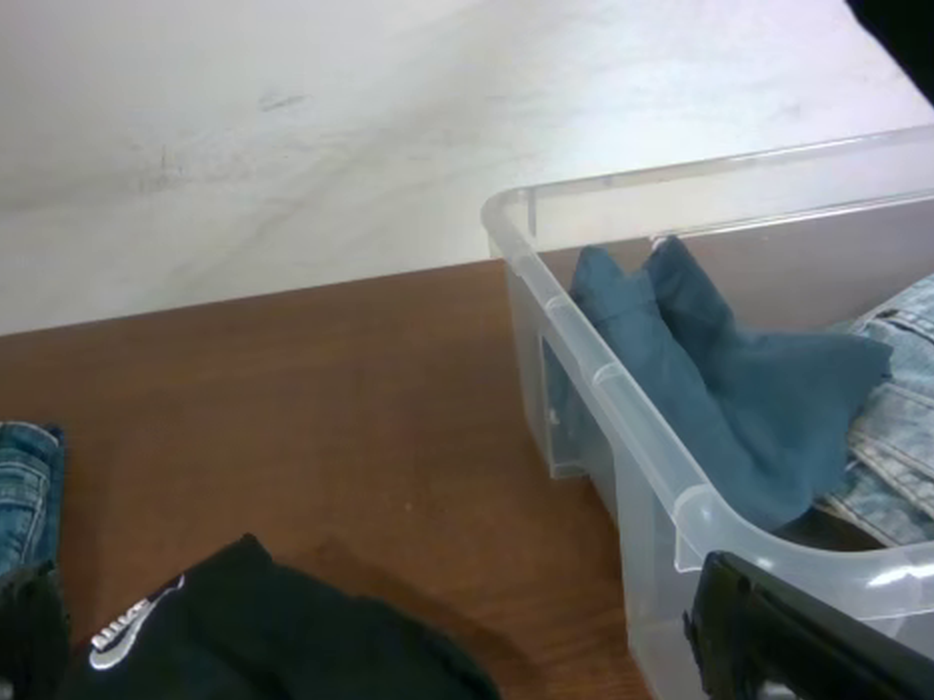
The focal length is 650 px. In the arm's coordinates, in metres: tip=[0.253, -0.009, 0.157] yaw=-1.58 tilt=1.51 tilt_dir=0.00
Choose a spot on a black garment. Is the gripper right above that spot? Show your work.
Black garment: pixel (257, 647)
Spot straight below the gripper: below the picture
Offset right in the picture ≈ -0.064 m
Offset up in the picture ≈ 0.088 m
Picture right, in the arm's axes = (cos(yaw), sin(yaw)) = (cos(-1.58), sin(-1.58)) = (-0.009, -1.000)
Picture up, in the arm's axes = (-sin(yaw), cos(yaw)) = (1.000, -0.009)
Move = offset right × picture right + offset up × picture up = -0.064 × (-0.009, -1.000) + 0.088 × (1.000, -0.009) = (0.089, 0.063) m
Goal = tip + move = (0.253, -0.009) + (0.089, 0.063) = (0.342, 0.054) m
Length of the move = √(0.089² + 0.063²) = 0.109 m
Lined up (within 0.02 m)? 0.109 ≥ 0.02, so no
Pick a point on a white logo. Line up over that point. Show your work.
White logo: pixel (115, 641)
Spot straight below the gripper: below the picture
Offset right in the picture ≈ -0.113 m
Offset up in the picture ≈ 0.086 m
Picture right, in the arm's axes = (cos(yaw), sin(yaw)) = (cos(-1.58), sin(-1.58)) = (-0.009, -1.000)
Picture up, in the arm's axes = (-sin(yaw), cos(yaw)) = (1.000, -0.009)
Move = offset right × picture right + offset up × picture up = -0.113 × (-0.009, -1.000) + 0.086 × (1.000, -0.009) = (0.087, 0.112) m
Goal = tip + move = (0.253, -0.009) + (0.087, 0.112) = (0.340, 0.103) m
Length of the move = √(0.087² + 0.112²) = 0.142 m
Already lined up (within 0.02 m)? 0.142 ≥ 0.02, so no
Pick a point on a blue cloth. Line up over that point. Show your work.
Blue cloth: pixel (759, 393)
Spot straight below the gripper: below the picture
Offset right in the picture ≈ 0.157 m
Offset up in the picture ≈ 0.181 m
Picture right, in the arm's axes = (cos(yaw), sin(yaw)) = (cos(-1.58), sin(-1.58)) = (-0.009, -1.000)
Picture up, in the arm's axes = (-sin(yaw), cos(yaw)) = (1.000, -0.009)
Move = offset right × picture right + offset up × picture up = 0.157 × (-0.009, -1.000) + 0.181 × (1.000, -0.009) = (0.180, -0.159) m
Goal = tip + move = (0.253, -0.009) + (0.180, -0.159) = (0.433, -0.168) m
Length of the move = √(0.180² + (-0.159)²) = 0.240 m
Already lined up (within 0.02 m)? 0.240 ≥ 0.02, so no
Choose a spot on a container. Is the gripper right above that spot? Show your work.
Container: pixel (817, 223)
Spot straight below the gripper: below the picture
Offset right in the picture ≈ 0.234 m
Offset up in the picture ≈ 0.286 m
Picture right, in the arm's axes = (cos(yaw), sin(yaw)) = (cos(-1.58), sin(-1.58)) = (-0.009, -1.000)
Picture up, in the arm's axes = (-sin(yaw), cos(yaw)) = (1.000, -0.009)
Move = offset right × picture right + offset up × picture up = 0.234 × (-0.009, -1.000) + 0.286 × (1.000, -0.009) = (0.284, -0.237) m
Goal = tip + move = (0.253, -0.009) + (0.284, -0.237) = (0.537, -0.246) m
Length of the move = √(0.284² + (-0.237)²) = 0.370 m
Lined up (within 0.02 m)? 0.370 ≥ 0.02, so no
